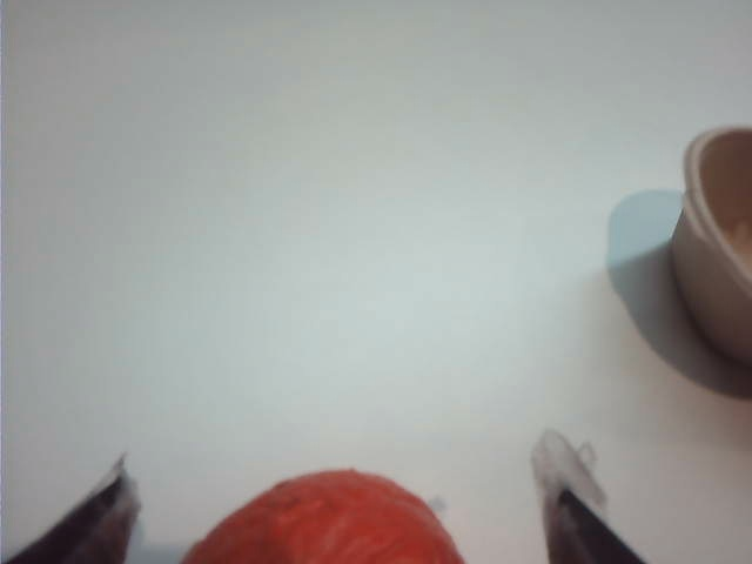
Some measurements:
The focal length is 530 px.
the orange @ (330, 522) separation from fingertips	0.7 in.
